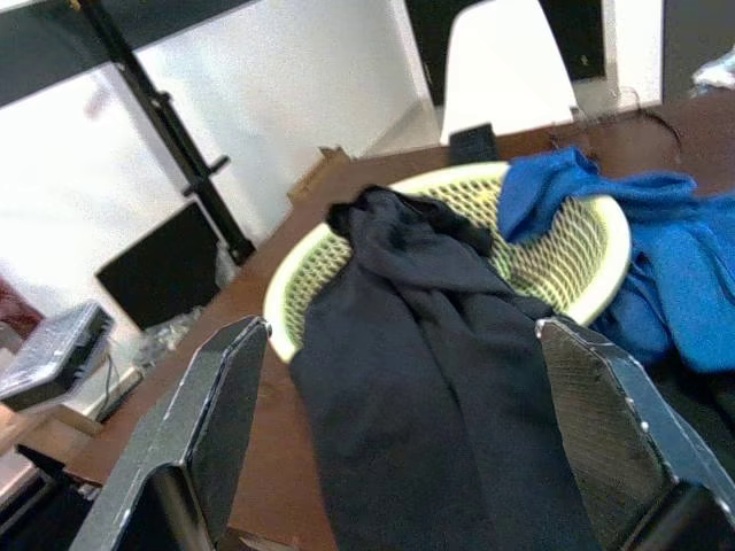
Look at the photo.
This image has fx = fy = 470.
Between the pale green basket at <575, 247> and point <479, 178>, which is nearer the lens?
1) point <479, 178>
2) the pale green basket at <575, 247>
2
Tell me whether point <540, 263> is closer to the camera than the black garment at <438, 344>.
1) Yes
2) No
2
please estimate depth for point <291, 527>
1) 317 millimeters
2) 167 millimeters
1
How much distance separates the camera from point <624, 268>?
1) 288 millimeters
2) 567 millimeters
1
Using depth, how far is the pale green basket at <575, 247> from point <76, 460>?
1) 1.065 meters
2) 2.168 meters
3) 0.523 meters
3
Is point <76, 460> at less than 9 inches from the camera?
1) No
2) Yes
1
